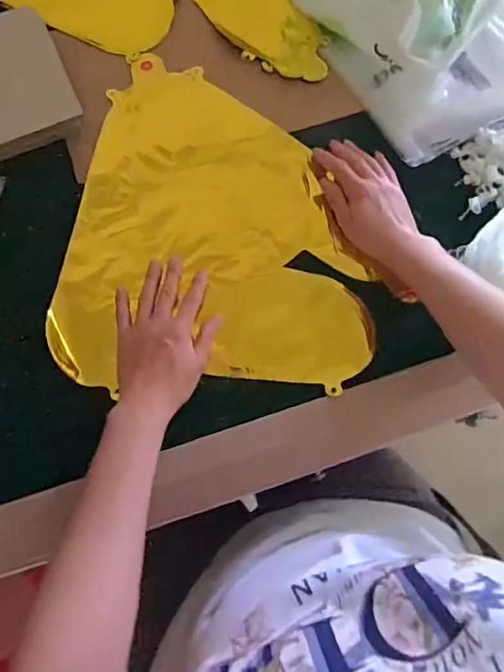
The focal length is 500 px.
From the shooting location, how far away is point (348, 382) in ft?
1.689

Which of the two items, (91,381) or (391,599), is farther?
(91,381)

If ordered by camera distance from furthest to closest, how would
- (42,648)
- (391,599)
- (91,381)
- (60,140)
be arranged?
(60,140)
(91,381)
(42,648)
(391,599)

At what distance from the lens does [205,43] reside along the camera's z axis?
0.592 m

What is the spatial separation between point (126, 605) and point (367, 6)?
62.7 cm

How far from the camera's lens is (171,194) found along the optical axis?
55.4 centimetres

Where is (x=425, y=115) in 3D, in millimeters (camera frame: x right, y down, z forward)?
(211, -270, 587)

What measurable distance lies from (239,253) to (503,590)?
0.367m

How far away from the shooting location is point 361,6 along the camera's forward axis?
0.537 meters

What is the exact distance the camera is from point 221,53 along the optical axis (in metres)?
0.590

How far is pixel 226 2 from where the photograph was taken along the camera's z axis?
0.623 m

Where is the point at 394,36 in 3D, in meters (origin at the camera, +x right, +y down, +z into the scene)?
(0.159, -0.334, 0.524)

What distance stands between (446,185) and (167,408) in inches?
15.91

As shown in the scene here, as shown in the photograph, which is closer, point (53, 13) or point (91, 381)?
point (91, 381)

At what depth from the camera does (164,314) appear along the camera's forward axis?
1.616 ft

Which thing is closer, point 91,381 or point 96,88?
point 91,381

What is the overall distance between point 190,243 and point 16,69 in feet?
1.015

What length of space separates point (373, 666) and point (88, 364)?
33.8 centimetres

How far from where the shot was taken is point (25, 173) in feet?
1.770

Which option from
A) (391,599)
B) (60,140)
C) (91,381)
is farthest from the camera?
(60,140)

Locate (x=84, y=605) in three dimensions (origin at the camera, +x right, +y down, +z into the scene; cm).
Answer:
(-11.6, 18.0, 37.1)

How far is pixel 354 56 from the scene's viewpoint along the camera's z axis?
24.21 inches

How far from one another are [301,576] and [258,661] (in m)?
0.074
